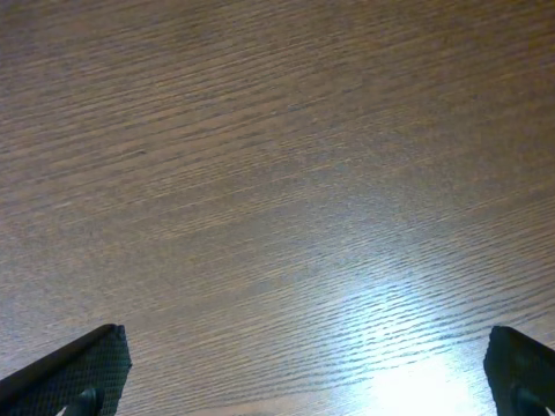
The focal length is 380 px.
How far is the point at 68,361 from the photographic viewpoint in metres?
0.076

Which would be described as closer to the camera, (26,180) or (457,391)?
(26,180)

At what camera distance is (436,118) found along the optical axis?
21.2cm

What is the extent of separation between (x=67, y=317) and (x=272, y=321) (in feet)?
0.386

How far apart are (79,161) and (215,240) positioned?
0.271ft

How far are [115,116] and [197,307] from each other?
0.117 metres

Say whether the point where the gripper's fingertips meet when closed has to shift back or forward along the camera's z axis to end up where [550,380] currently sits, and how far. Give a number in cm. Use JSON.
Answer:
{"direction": "back", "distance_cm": 2.8}

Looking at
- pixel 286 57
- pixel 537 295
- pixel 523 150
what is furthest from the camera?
pixel 537 295

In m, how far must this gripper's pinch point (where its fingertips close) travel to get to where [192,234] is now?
0.135

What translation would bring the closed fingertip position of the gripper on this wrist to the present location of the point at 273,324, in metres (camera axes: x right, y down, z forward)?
(-0.009, 0.038, 0.139)

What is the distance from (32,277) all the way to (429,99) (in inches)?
9.58

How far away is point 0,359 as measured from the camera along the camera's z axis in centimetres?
22.4

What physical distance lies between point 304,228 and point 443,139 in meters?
0.097

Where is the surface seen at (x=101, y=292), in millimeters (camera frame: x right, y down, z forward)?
(-100, 48, 220)

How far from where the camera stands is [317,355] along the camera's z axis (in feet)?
0.794

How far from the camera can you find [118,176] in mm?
206

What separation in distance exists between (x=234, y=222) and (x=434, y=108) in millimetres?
133

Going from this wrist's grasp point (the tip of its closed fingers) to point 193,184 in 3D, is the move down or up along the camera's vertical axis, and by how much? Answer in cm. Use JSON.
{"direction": "up", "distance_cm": 4.8}

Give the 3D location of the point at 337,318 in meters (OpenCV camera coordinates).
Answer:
(0.038, 0.070, 0.237)

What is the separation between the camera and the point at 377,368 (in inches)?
9.79

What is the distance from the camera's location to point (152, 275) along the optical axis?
0.221m

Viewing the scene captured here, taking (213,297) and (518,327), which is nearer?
(213,297)

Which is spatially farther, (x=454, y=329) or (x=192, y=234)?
(x=454, y=329)

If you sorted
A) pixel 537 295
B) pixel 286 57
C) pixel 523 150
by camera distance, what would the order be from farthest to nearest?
pixel 537 295, pixel 523 150, pixel 286 57

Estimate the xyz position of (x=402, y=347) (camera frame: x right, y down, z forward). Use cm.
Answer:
(8.5, 9.4, 24.7)

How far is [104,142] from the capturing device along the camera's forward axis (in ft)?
0.661

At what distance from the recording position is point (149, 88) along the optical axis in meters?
0.197
